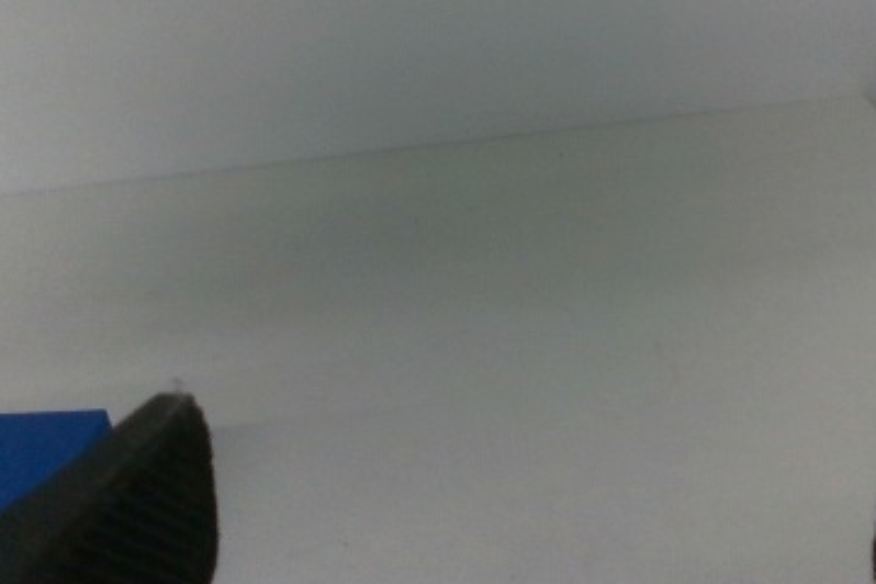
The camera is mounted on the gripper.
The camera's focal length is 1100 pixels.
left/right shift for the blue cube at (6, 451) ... 160 mm to the left
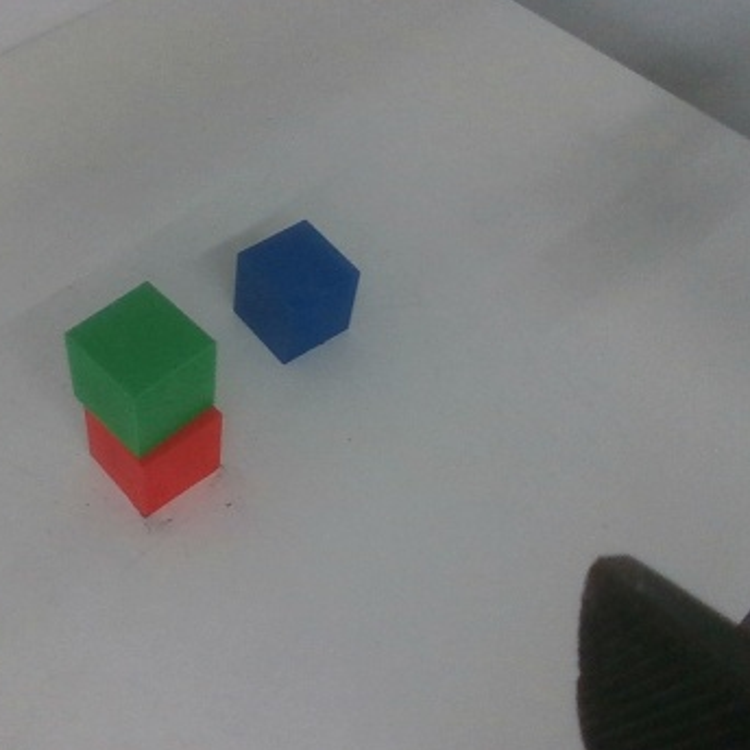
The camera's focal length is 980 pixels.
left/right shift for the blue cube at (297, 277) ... 25 mm to the right
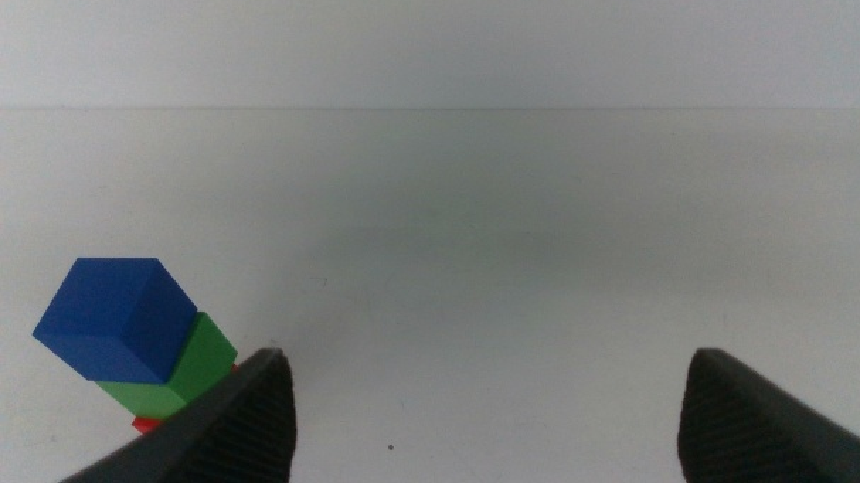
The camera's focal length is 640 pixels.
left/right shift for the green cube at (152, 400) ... 181 mm to the left
